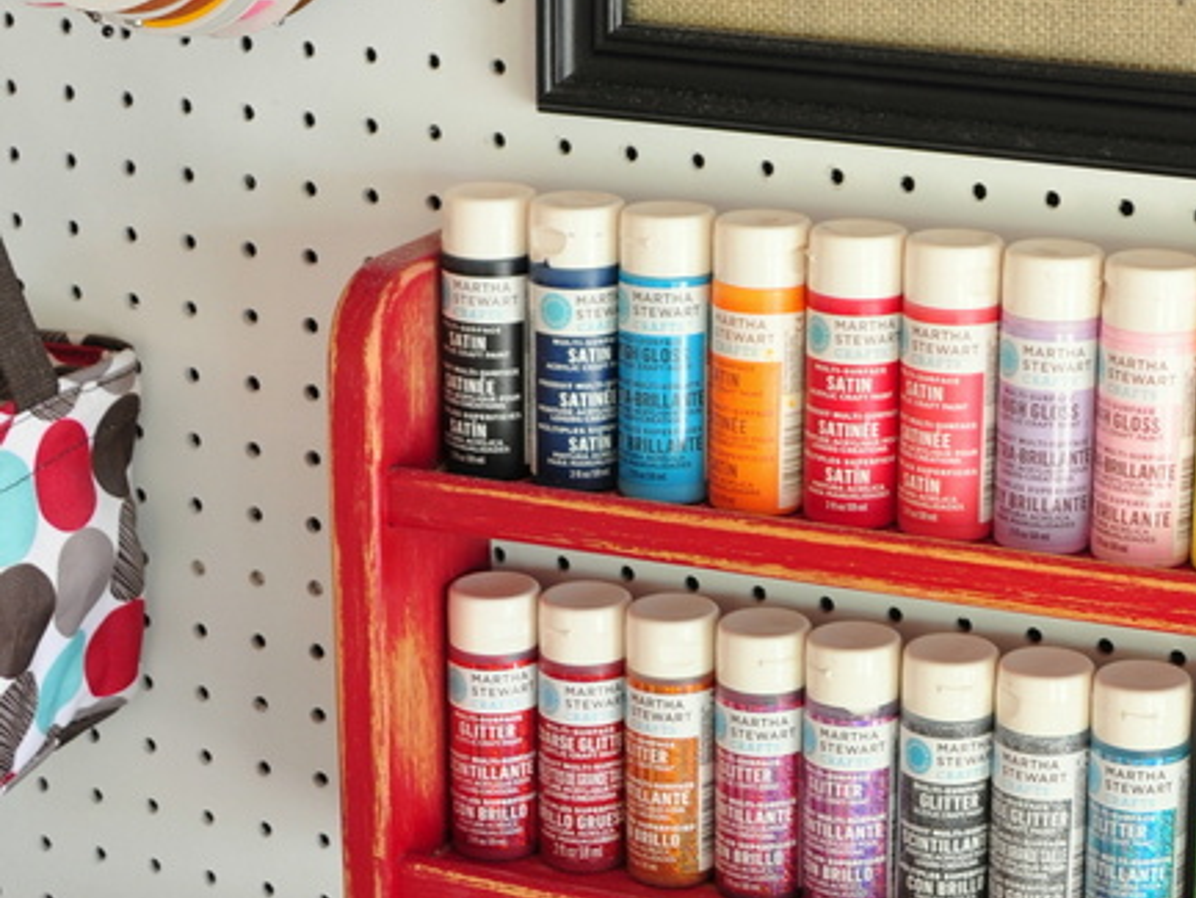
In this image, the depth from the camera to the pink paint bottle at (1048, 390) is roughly 1.25 metres.
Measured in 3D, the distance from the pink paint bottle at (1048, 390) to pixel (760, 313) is 0.10 metres.
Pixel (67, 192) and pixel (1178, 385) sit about 0.46 metres from each other.
